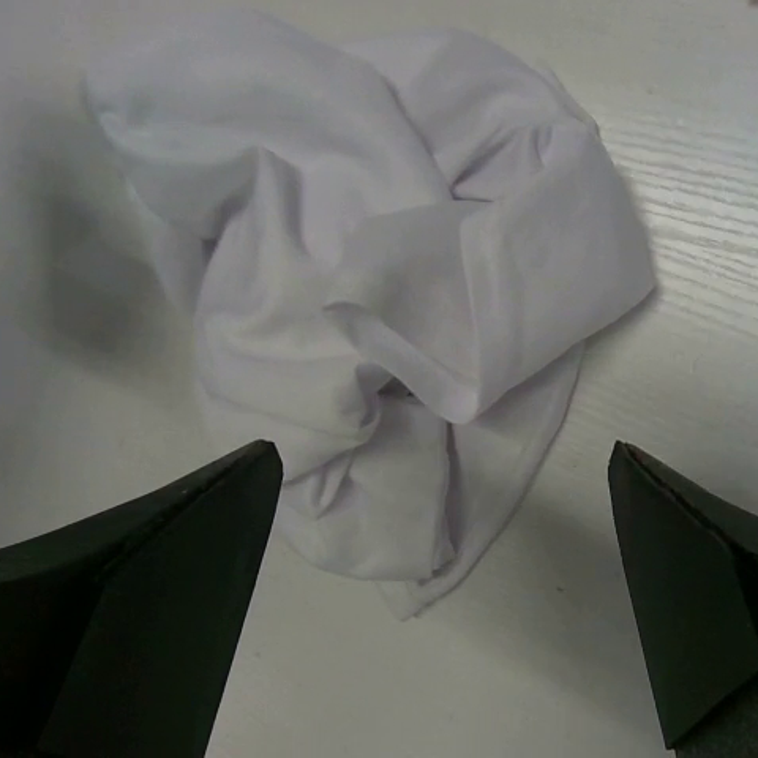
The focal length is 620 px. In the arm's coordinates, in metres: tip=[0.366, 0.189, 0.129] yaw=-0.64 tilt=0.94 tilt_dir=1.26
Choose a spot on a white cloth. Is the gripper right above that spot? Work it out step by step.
White cloth: pixel (394, 221)
Spot straight below the gripper: (565, 426)
Offset right in the image ≈ -0.040 m
Offset up in the image ≈ 0.070 m
Image right, in the arm's axes = (cos(yaw), sin(yaw)) = (cos(-0.64), sin(-0.64)) = (0.802, -0.597)
Image up, in the arm's axes = (-sin(yaw), cos(yaw)) = (0.597, 0.802)
Move = offset right × image right + offset up × image up = -0.040 × (0.802, -0.597) + 0.070 × (0.597, 0.802) = (0.010, 0.080) m
New position = tip + move = (0.366, 0.189) + (0.010, 0.080) = (0.376, 0.269) m
Distance to move = √(0.010² + 0.080²) = 0.081 m
Lined up (within 0.02 m)? 0.081 ≥ 0.02, so no
